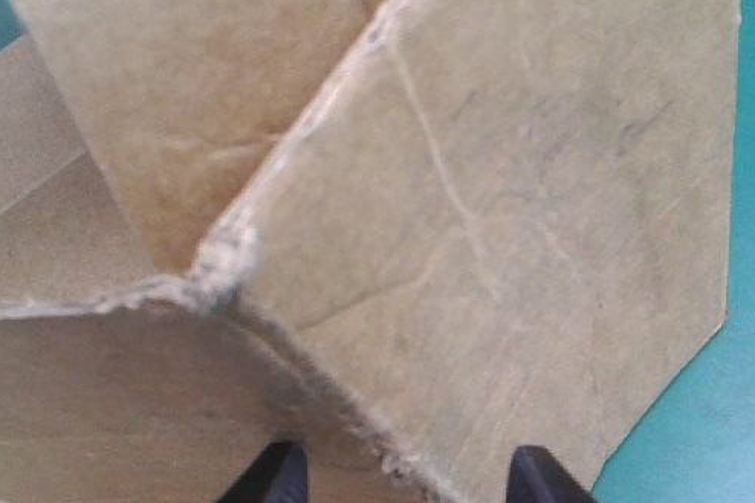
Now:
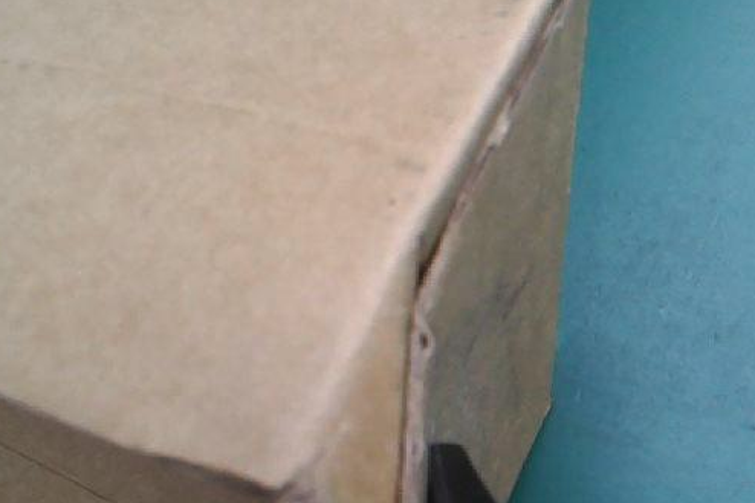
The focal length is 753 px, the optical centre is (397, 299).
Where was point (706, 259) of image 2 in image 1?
out of view
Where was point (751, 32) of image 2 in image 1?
out of view
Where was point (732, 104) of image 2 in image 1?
out of view
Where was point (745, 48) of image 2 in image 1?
out of view
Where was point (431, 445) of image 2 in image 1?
on the gripper
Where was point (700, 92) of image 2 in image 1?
out of view
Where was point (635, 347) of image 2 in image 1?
out of view
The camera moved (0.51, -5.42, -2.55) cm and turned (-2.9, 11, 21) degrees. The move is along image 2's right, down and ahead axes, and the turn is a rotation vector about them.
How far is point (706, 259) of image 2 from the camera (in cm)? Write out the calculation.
In image 1: out of view, so can't triangulate
Depth by eye ≈ 26.8 cm
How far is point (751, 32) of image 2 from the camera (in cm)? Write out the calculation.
In image 1: out of view, so can't triangulate
Depth by eye ≈ 28.9 cm
